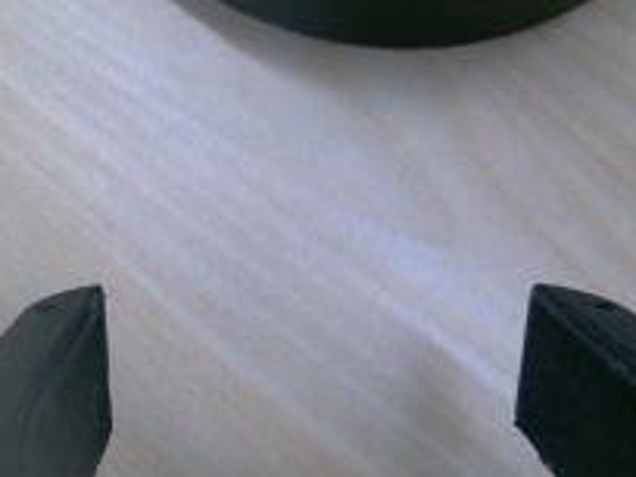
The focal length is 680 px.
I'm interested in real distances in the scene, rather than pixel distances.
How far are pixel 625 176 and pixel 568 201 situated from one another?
13 mm

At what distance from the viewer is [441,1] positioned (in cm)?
13.8

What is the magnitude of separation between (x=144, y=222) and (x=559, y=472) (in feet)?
0.311

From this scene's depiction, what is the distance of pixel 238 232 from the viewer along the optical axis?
14.5cm

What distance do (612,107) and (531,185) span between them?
0.98 inches

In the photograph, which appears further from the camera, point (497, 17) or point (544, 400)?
point (497, 17)

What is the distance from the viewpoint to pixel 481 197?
0.487ft

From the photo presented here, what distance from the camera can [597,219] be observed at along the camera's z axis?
0.485 ft

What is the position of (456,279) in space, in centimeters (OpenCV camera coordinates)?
(2.8, 0.9, 14.4)

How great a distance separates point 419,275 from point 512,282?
1.9 cm

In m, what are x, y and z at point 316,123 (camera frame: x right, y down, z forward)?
(-0.001, -0.025, 0.151)

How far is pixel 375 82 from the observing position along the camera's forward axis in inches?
6.06

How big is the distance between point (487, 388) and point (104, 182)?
3.64 inches

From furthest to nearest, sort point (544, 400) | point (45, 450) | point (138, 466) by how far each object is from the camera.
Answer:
point (138, 466), point (544, 400), point (45, 450)

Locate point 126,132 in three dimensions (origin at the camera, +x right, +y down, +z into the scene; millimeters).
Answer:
(-43, -24, 150)

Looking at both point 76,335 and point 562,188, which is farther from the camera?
point 562,188

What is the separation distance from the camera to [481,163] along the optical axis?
0.150 metres

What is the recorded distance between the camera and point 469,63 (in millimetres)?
155

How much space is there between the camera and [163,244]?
14.4 centimetres

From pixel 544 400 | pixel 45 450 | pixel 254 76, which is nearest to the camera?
pixel 45 450

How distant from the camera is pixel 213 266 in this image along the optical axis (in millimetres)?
144
